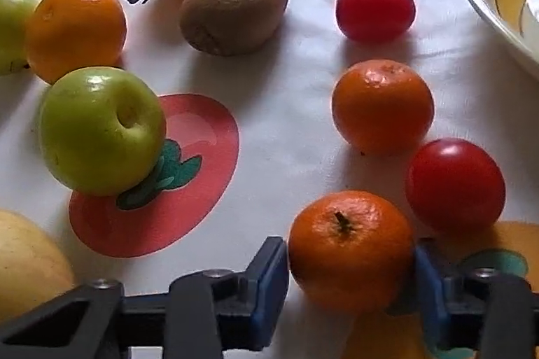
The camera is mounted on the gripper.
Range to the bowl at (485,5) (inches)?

about 7.5in

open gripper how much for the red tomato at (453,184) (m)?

about 0.032m

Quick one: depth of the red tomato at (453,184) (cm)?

about 15.9cm

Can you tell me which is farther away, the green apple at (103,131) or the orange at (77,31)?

the orange

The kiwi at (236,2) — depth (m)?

about 0.225m

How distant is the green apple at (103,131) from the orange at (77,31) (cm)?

about 8.3cm

